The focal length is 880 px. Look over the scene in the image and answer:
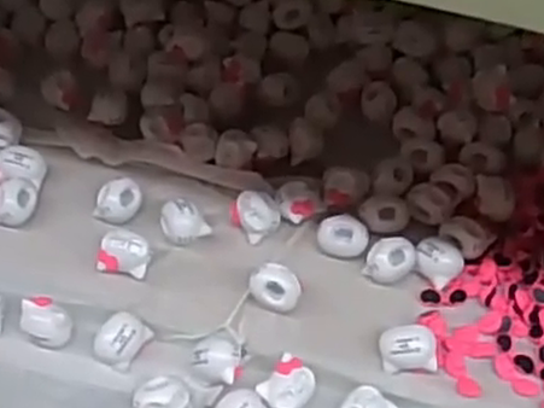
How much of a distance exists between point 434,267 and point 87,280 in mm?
176

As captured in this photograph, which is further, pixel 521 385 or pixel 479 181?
pixel 479 181

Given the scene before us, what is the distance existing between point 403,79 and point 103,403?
0.26 metres

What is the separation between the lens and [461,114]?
0.51 meters

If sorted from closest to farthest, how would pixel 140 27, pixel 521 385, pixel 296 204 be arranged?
1. pixel 521 385
2. pixel 296 204
3. pixel 140 27

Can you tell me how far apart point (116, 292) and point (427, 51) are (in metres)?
0.24

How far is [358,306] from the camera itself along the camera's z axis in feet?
1.45

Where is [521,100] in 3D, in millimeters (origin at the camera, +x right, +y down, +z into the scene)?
(150, -62, 532)

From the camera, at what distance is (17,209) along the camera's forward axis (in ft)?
1.47

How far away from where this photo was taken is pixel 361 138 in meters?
0.51

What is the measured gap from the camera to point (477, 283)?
1.484ft

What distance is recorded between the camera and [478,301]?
44.7 centimetres

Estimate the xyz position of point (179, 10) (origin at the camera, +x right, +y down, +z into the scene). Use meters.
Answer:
(-0.059, -0.124, 0.561)

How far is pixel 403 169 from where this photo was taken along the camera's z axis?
1.597 feet

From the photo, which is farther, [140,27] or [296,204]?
[140,27]

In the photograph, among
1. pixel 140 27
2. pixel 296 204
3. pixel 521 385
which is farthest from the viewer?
pixel 140 27

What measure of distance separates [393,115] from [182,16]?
0.492ft

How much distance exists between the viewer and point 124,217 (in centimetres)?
45.7

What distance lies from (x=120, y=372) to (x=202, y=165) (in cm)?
12.3

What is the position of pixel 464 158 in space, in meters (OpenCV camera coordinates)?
(0.109, -0.026, 0.500)

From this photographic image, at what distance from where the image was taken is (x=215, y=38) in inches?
21.02

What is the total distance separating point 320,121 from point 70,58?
15.8 cm
